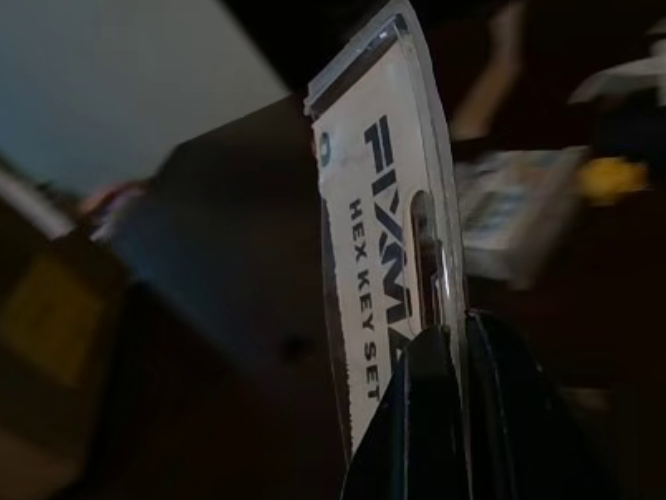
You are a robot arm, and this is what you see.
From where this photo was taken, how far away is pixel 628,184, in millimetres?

312

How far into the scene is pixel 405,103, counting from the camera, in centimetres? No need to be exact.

13

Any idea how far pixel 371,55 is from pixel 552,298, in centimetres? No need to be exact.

19

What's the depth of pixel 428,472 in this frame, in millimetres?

71

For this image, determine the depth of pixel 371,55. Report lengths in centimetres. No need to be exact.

14

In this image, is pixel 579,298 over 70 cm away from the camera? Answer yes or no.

No

